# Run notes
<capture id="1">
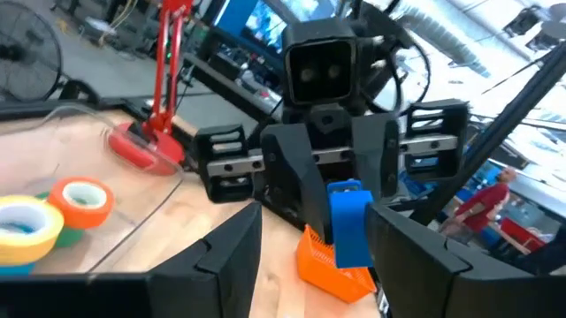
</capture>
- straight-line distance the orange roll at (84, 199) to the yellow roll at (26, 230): 6.6cm
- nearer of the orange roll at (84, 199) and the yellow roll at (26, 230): The yellow roll
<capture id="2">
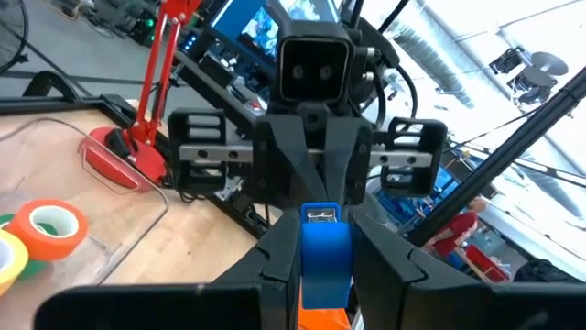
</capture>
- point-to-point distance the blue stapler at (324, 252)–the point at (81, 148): 54.7cm
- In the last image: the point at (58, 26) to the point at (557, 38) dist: 490.5cm
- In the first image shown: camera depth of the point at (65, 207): 29.3cm
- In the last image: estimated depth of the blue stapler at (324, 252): 9.5cm
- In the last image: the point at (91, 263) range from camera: 35.4cm
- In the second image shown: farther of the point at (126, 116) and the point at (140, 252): The point at (126, 116)
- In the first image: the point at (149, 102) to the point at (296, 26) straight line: 66.6cm
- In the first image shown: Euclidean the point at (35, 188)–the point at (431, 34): 423.2cm
